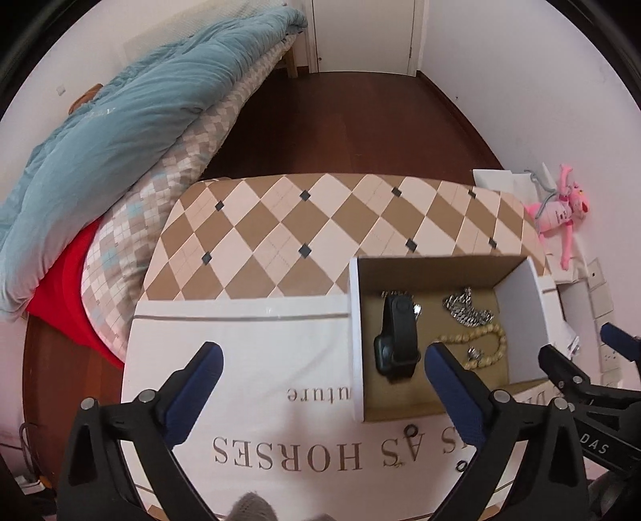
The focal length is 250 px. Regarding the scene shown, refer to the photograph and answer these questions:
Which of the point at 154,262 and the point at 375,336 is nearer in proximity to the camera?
the point at 375,336

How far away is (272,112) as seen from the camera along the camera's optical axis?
1.270 m

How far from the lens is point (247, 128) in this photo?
1.196 meters

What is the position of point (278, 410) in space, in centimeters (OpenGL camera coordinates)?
(-4.1, -12.8, -19.9)

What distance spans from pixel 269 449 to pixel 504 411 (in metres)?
0.205

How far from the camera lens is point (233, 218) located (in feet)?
0.987

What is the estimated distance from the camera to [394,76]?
157.2 cm

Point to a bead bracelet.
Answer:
[480,344]

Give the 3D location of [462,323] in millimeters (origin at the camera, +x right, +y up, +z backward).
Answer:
(144, -53, -221)

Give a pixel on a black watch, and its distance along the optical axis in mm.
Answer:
(396, 340), 173 mm

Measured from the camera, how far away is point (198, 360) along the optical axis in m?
0.089

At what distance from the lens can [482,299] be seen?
0.758 feet

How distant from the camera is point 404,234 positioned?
0.905ft

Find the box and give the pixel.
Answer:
(354, 321)

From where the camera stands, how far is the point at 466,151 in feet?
3.427

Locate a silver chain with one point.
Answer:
(467, 311)

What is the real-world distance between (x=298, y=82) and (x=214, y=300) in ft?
6.591

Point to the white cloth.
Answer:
(240,360)

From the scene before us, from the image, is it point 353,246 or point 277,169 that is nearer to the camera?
point 353,246

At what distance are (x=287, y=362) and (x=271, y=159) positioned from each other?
40.96 inches

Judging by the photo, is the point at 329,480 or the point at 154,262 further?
the point at 154,262

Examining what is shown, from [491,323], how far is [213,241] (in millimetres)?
343
